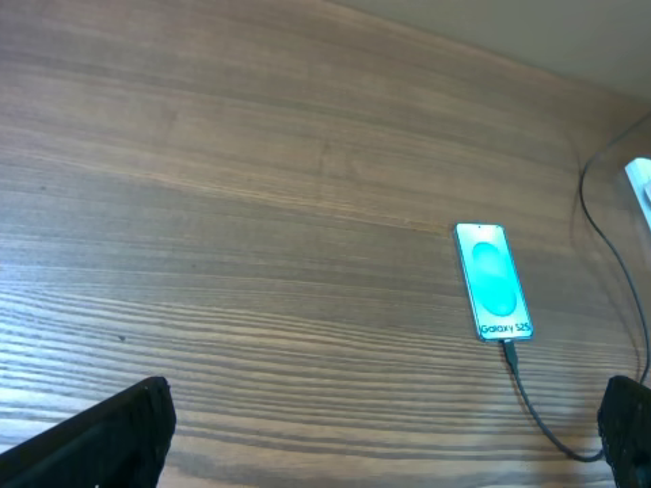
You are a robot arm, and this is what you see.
**Compute the lateral displacement of the phone seen at [502, 320] from the center of the fingertips. Reply in plain English.**
I'd say 4.9 inches right.

**What is the projected distance from the fingertips to the phone seen at [502, 320] along the approach direction? Reply in plain English.**
13.0 inches more.

